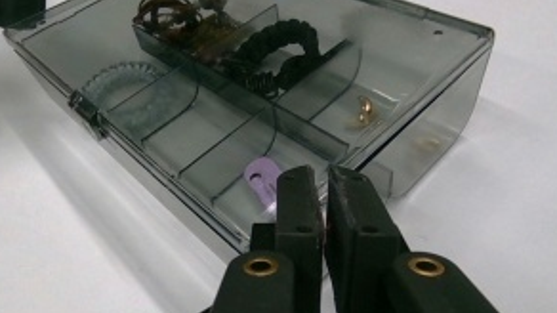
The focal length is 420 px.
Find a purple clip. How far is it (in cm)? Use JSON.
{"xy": [262, 172], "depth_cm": 18.2}
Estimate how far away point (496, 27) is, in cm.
23.1
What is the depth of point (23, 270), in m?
0.17
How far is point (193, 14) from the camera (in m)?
0.22
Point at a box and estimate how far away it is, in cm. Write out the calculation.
Location: (361, 65)
Opposite edges: (5, 34), (435, 160)
Apparent size = √((435 − 5)² + (160 − 34)²) = 448 px
Physical size ≈ 21.1 cm
Distance from the camera = focal length × physical size / apparent size = 420 × 21.1 / 448 = 19.8 cm
